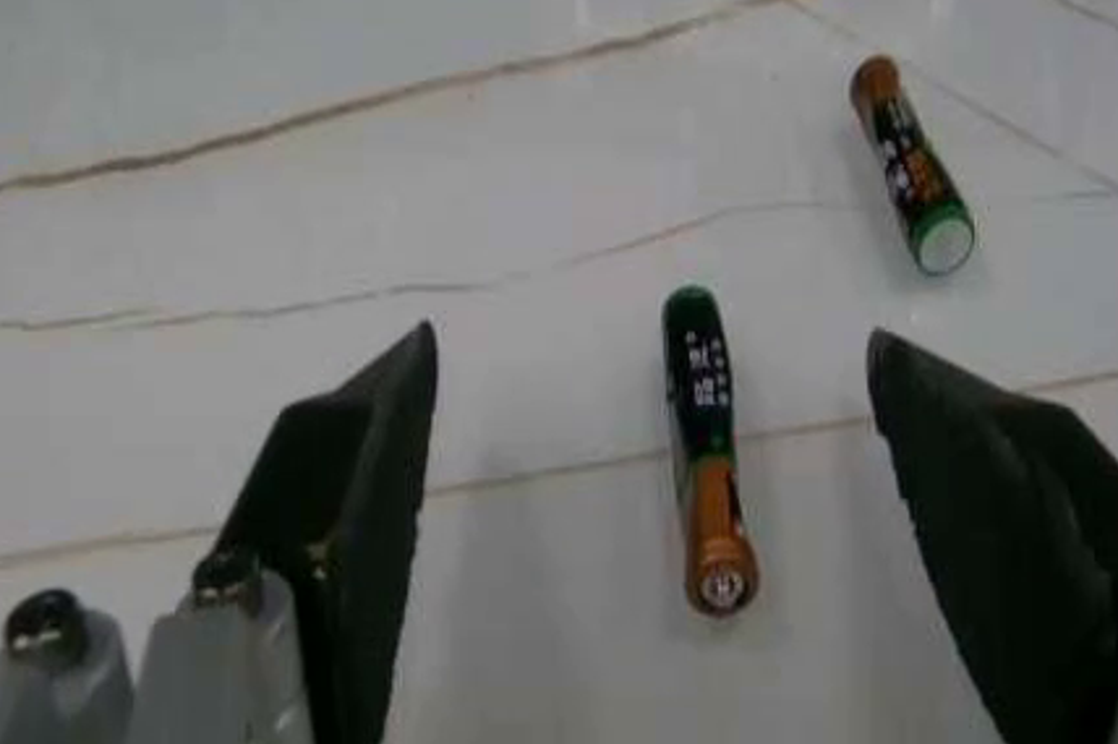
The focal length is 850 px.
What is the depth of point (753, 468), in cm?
12.8
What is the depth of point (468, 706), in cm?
11.3
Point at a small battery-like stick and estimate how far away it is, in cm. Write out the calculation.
Location: (923, 191)
Edge pixels: (870, 58), (953, 267)
Size in the image = √((953 − 870)² + (267 − 58)²) = 225 px
Actual size ≈ 4.0 cm
Distance = focal length × actual size / size in the image = 850 × 4.0 / 225 = 15.1 cm
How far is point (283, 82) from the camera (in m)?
0.219
